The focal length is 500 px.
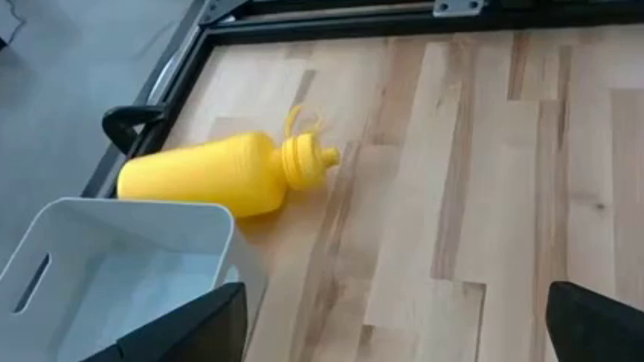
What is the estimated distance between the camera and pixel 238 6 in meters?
0.632

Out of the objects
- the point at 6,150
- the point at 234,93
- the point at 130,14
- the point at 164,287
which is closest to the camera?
the point at 164,287

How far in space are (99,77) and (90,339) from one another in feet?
7.258

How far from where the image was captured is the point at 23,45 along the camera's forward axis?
279.6cm

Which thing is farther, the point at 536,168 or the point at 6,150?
the point at 6,150

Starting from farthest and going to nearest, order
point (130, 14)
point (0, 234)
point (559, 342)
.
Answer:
point (130, 14), point (0, 234), point (559, 342)

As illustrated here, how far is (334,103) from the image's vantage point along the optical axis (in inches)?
20.30

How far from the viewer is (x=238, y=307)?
0.101m

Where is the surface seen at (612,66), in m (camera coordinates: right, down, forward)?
(0.262, -0.103, 0.434)

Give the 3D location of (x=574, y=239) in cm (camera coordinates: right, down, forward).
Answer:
(18.9, 4.3, 35.5)

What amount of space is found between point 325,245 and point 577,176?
21.3 centimetres

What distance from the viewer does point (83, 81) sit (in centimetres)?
241.8

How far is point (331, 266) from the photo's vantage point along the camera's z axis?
1.335 ft

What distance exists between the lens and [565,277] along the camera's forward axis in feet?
1.119

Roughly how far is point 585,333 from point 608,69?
0.425m

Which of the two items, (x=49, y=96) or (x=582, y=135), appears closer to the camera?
(x=582, y=135)

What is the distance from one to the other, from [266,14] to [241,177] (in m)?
0.301

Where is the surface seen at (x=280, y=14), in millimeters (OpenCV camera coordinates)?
(-50, -203, 624)

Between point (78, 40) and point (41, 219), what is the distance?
8.330 ft

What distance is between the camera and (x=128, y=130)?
567mm

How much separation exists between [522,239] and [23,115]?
257.5 centimetres

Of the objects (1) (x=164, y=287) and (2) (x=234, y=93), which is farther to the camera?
(2) (x=234, y=93)

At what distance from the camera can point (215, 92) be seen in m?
0.585
